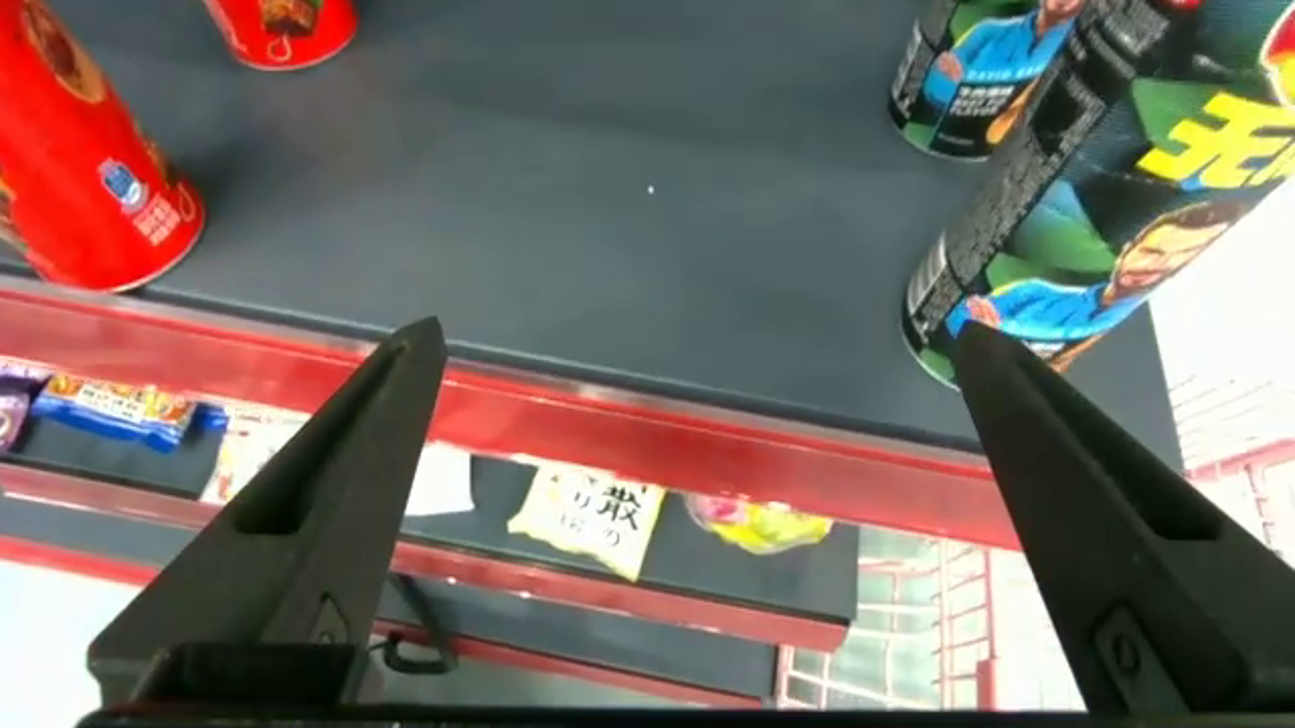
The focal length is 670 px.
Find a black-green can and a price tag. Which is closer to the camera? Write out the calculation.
Black-green can: at (1095, 223), depth ≈ 17.6 cm
Price tag: at (587, 504), depth ≈ 64.2 cm
Depths: 17.6 < 64.2
Answer: black-green can
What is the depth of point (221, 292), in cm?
27.8
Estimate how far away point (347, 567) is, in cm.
8.8
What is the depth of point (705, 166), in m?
0.32
